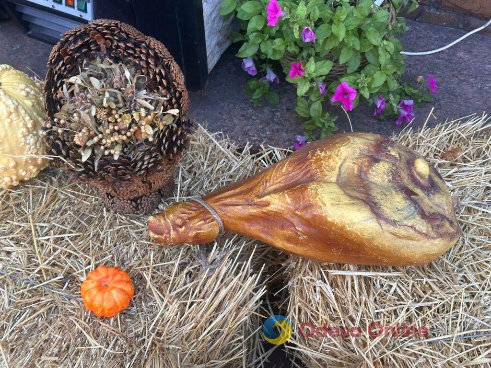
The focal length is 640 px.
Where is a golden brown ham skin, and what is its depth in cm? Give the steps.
Position in the image: (330, 206)
Edge pixels: (150, 218), (450, 201)
Apparent span = √((450 − 150)² + (218 − 201)²) = 300 px
True span ≈ 51.8 cm
Distance = focal length × true span / apparent span = 640 × 51.8 / 300 = 110.5 cm
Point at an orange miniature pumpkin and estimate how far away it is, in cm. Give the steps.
Position in the image: (107, 291)
Edge pixels: (83, 302), (130, 280)
Apparent span = √((130 − 83)² + (302 − 280)²) = 52 px
True span ≈ 9.0 cm
Distance = focal length × true span / apparent span = 640 × 9.0 / 52 = 110.8 cm
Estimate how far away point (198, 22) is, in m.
1.466
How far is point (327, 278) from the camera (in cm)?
117.9
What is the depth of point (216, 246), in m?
1.217
